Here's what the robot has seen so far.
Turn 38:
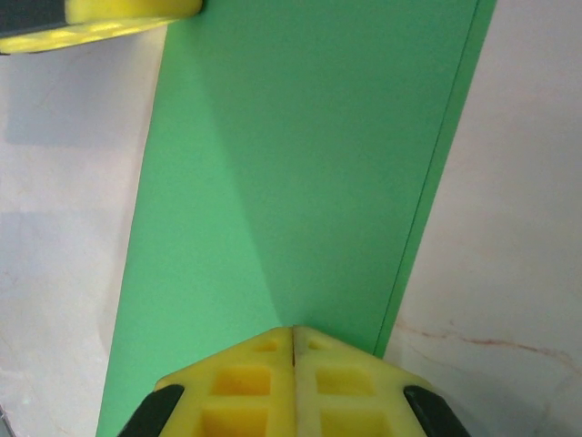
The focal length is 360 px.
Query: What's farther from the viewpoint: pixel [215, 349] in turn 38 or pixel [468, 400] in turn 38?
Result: pixel [215, 349] in turn 38
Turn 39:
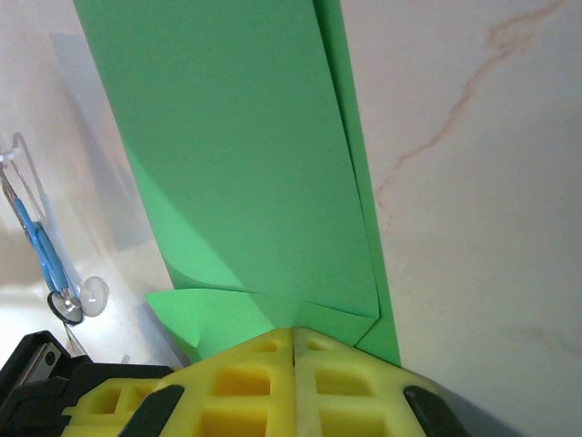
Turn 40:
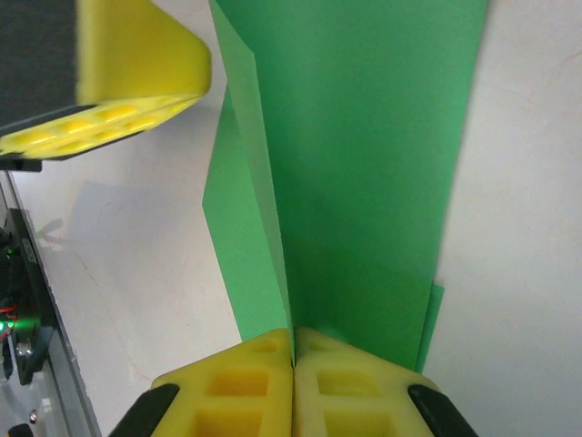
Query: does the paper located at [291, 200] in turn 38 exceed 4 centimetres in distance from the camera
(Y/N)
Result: Y
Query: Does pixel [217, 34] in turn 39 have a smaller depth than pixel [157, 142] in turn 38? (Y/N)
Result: Y
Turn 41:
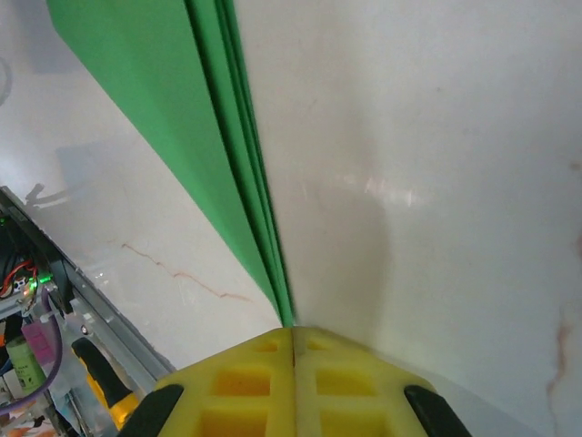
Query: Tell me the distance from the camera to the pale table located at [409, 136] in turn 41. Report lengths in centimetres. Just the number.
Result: 5.7
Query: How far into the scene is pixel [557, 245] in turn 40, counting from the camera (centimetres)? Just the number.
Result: 6.8
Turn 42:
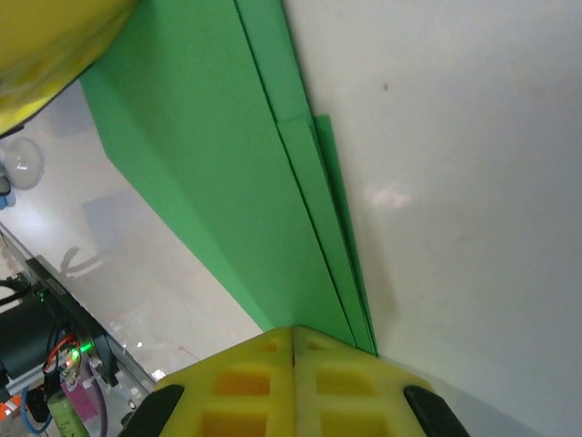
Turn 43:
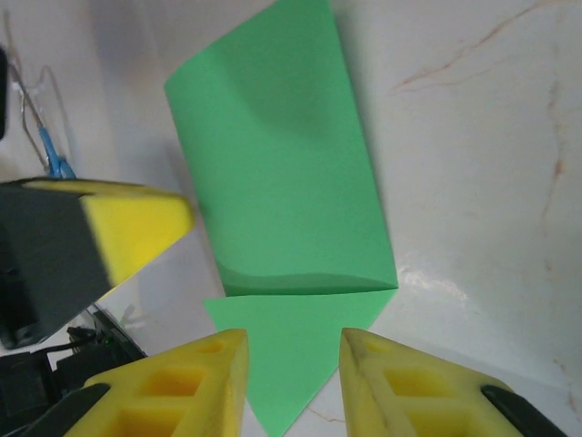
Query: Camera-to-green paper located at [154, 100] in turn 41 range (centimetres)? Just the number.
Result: 10.2
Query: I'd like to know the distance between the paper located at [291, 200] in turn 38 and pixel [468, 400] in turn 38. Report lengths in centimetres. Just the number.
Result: 5.9
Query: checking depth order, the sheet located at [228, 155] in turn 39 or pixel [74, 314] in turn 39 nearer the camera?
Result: sheet located at [228, 155] in turn 39
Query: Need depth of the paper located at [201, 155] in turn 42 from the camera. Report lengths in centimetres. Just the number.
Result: 8.9
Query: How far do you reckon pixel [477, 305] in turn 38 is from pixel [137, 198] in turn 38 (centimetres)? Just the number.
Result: 11.5
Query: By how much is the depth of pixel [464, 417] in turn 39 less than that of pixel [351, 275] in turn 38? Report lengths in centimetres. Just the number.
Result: 2.3
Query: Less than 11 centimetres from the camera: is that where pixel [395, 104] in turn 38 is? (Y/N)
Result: Y
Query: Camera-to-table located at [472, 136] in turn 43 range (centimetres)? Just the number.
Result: 9.0
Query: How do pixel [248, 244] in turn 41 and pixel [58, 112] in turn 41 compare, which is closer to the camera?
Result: pixel [248, 244] in turn 41
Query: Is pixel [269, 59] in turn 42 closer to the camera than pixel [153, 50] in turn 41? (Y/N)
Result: Y
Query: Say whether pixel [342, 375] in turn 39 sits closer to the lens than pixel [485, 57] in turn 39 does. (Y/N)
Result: N
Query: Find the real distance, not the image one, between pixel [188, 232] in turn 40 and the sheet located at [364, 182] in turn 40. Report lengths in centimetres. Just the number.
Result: 8.8
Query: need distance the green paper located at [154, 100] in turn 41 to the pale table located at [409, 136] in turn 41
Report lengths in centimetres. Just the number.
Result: 7.6
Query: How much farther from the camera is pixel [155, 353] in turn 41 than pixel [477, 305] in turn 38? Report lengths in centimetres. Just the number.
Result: 13.7
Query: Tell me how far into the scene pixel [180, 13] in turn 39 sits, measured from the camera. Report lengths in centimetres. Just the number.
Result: 8.5
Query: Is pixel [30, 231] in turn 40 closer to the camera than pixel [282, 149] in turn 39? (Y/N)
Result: N
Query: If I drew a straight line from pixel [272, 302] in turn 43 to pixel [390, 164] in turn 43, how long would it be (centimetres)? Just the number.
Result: 8.6
